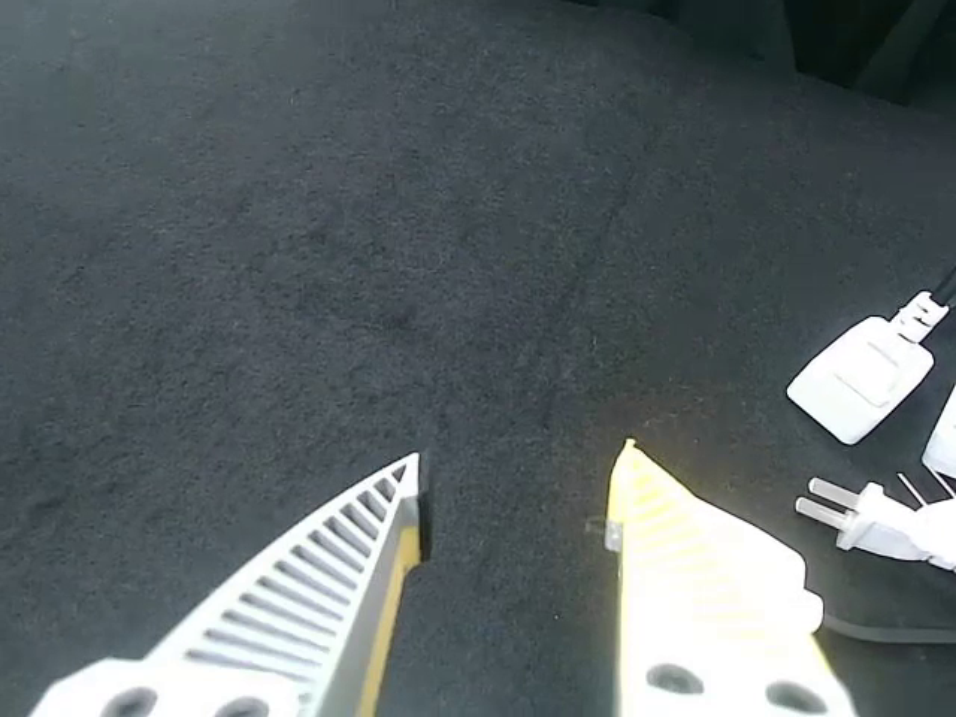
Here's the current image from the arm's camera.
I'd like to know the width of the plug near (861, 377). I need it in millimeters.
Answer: roughly 29 millimeters
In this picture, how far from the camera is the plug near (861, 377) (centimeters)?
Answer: roughly 23.3 centimeters
